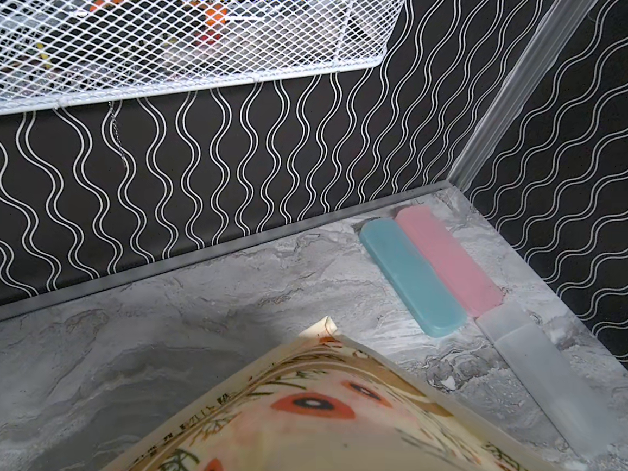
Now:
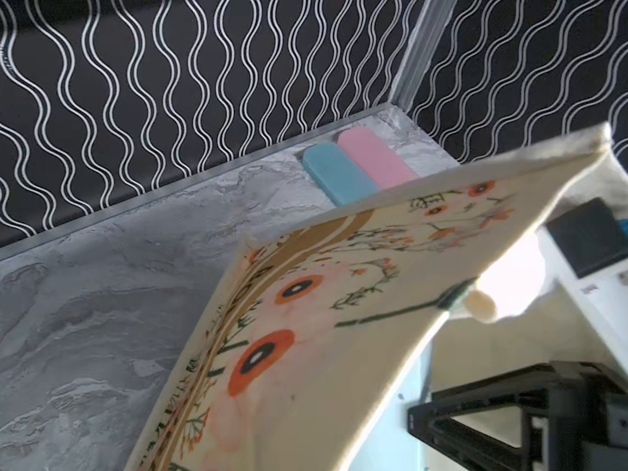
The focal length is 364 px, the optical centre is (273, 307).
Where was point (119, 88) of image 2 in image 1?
[200, 157]
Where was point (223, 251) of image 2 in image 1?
[275, 318]
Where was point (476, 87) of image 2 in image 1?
[541, 181]
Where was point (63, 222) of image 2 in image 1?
[125, 268]
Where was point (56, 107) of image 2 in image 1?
[141, 171]
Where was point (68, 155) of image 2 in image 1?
[142, 211]
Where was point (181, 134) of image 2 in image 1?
[247, 199]
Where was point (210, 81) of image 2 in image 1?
[283, 155]
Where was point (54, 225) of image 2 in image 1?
[117, 270]
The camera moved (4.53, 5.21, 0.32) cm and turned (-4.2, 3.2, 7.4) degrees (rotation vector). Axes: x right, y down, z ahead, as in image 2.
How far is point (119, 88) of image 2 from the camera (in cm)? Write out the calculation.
Match in image 1: (200, 157)
Lens distortion: small, but non-square pixels can throw off triangulation
Depth by eye ≈ 44.5 cm
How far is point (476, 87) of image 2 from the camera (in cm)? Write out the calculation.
Match in image 1: (541, 181)
Lens distortion: small, but non-square pixels can throw off triangulation
Depth by eye ≈ 64.6 cm
